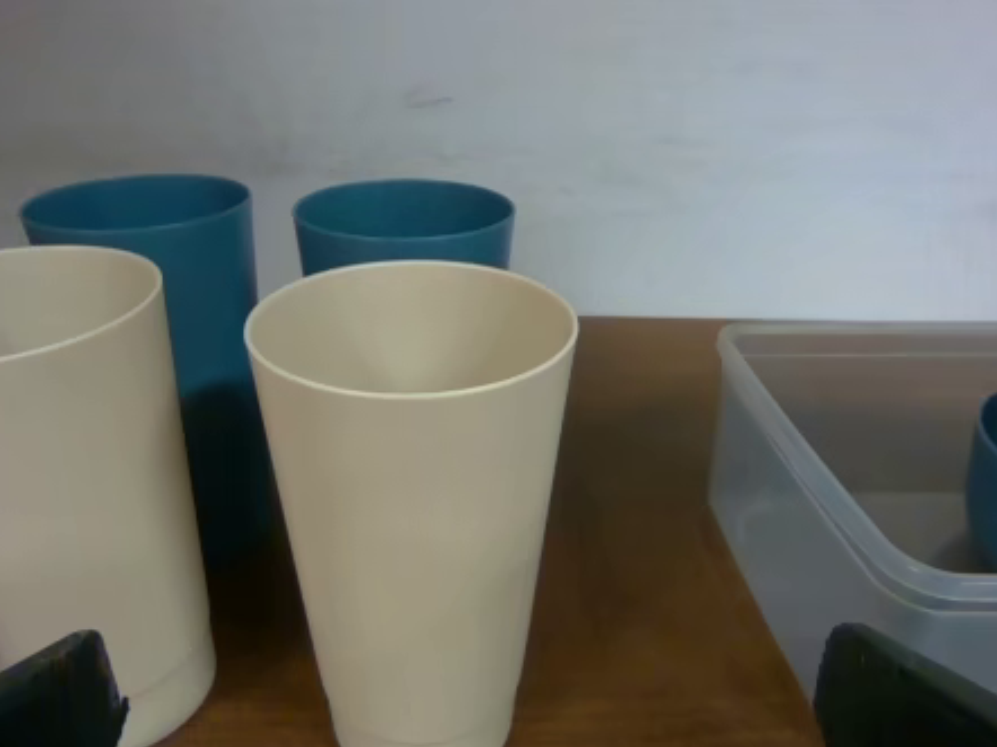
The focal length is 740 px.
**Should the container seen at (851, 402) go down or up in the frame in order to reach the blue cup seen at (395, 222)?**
up

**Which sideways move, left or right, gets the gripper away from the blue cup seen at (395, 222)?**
right

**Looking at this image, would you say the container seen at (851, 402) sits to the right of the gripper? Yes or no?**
yes

